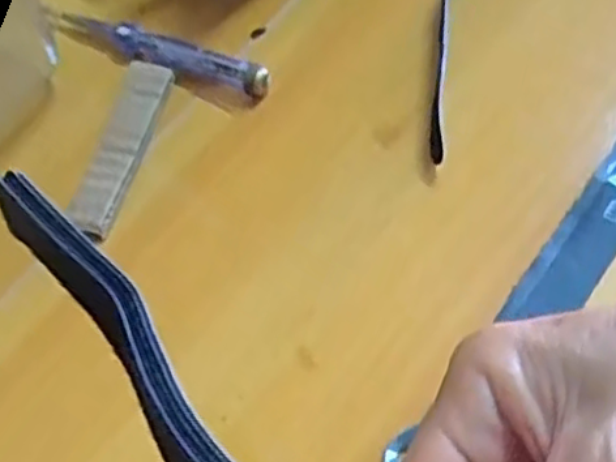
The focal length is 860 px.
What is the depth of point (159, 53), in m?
0.385
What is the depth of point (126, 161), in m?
0.376
